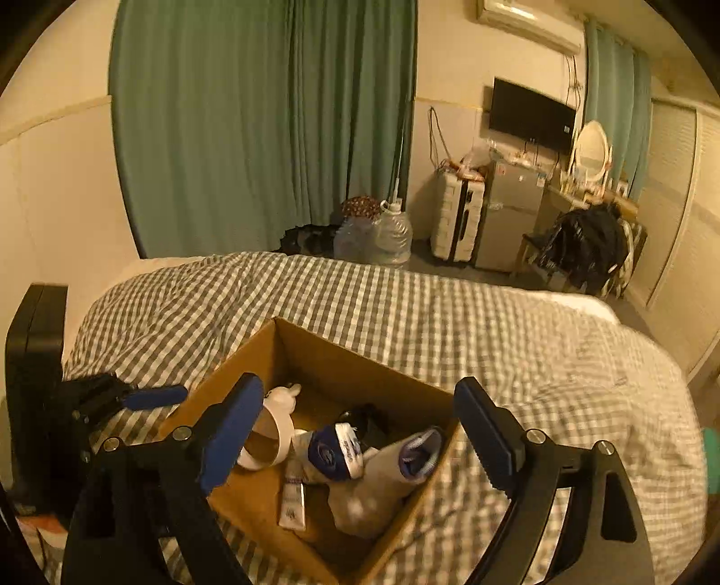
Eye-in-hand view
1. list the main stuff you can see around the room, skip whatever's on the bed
Green curtains, a large clear water jug, a white suitcase, a small fridge, a wall-mounted TV, an air conditioner, an oval mirror and a chair with dark items piled on it.
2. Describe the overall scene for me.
It's a bedroom with a checked cover spread over the bed and an open cardboard box of small items on top. Dark gripper parts with blue pads show at the bottom of the frame. Behind the bed are green curtains, a suitcase, a small fridge and a wall-mounted TV.
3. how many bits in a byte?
8 bits
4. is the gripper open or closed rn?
It's open, with the blue-padded fingers spread well apart.
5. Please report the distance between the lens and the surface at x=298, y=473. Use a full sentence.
The surface at x=298, y=473 is at a depth of 242 millimetres.
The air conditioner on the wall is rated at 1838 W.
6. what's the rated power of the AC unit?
The air conditioner is rated at 1838 W.
